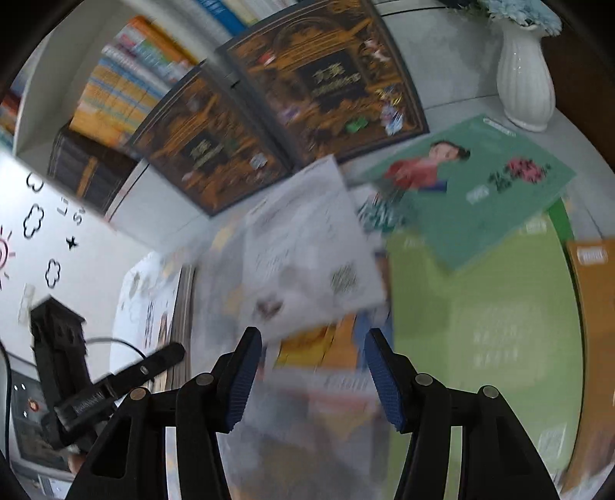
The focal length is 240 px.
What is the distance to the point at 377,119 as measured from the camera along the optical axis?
24.9cm

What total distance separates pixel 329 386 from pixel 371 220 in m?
0.156

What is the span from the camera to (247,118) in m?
0.266

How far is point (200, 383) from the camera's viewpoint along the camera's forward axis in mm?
71

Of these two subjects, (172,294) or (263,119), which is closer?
(263,119)

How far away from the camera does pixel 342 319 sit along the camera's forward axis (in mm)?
196

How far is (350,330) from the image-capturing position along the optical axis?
0.622 ft

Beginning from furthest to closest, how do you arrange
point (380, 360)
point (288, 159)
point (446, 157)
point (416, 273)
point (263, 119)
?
point (288, 159) > point (263, 119) > point (446, 157) > point (416, 273) > point (380, 360)

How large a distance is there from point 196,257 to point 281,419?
31.9cm

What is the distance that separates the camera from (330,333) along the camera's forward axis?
0.648ft

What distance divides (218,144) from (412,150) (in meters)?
0.269

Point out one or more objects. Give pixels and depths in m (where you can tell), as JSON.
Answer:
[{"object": "bookshelf", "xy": [127, 85]}, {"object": "teal book", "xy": [473, 189], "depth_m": 0.175}]

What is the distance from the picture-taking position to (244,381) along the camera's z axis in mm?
86

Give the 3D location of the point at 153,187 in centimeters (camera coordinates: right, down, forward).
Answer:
(-31.9, -17.1, 38.2)

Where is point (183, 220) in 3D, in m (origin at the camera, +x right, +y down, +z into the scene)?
(-0.290, -0.117, 0.481)

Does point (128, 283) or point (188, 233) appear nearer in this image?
point (188, 233)

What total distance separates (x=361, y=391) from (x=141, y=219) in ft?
1.882

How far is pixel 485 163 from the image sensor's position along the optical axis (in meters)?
0.180
